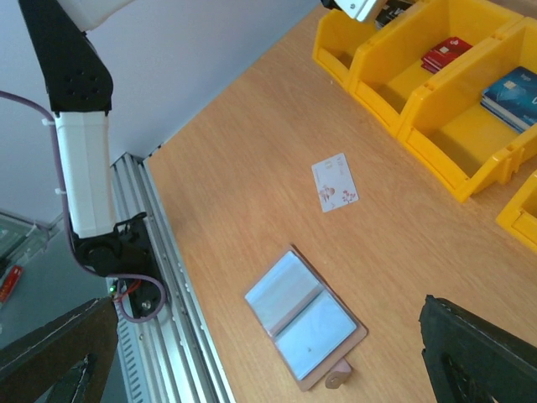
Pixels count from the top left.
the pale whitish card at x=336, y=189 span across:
2.0in
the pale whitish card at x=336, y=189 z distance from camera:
18.9in
